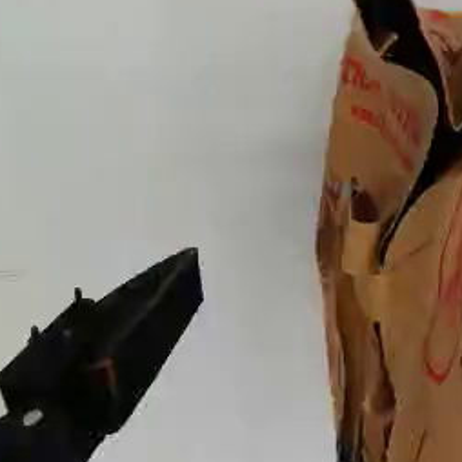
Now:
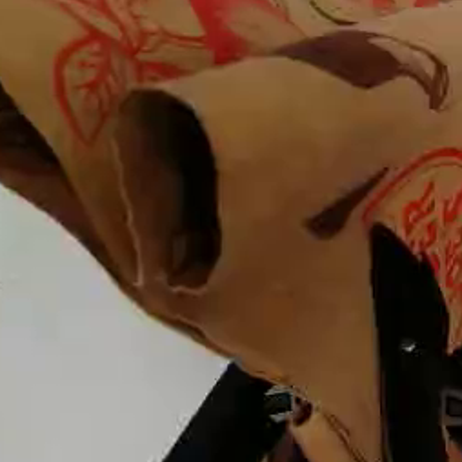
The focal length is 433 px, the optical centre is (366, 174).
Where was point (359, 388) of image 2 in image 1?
moved
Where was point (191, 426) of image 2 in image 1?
on the gripper
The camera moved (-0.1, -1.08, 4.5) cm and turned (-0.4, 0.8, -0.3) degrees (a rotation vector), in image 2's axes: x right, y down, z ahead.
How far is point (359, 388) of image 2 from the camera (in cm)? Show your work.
Match in image 1: it moved, so can't triangulate
Estimated depth ≈ 11.1 cm
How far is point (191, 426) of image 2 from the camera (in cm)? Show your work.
Match in image 1: it moves with the camera, so can't triangulate
Estimated depth ≈ 10.4 cm
